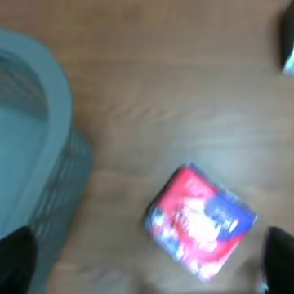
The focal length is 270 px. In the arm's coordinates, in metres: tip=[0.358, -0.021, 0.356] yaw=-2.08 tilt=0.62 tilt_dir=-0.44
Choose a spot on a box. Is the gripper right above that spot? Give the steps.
Box: at (201, 221)
Spot straight below the gripper: (154, 202)
Offset right in the picture: about 0.070 m
Offset up in the picture: about -0.025 m
Picture right, in the arm's axes = (cos(yaw), sin(yaw)) = (cos(-2.08), sin(-2.08)) = (-0.487, -0.873)
Picture up, in the arm's axes = (-sin(yaw), cos(yaw)) = (0.873, -0.487)
Move = offset right * picture right + offset up * picture up = 0.070 * (-0.487, -0.873) + (-0.025) * (0.873, -0.487) = (-0.056, -0.049) m
Target = tip + move = (0.358, -0.021) + (-0.056, -0.049) = (0.302, -0.070) m
Length of the move = sqrt((-0.056)^2 + (-0.049)^2) = 0.074 m
Lined up (within 0.02 m)? 0.074 >= 0.02, so no
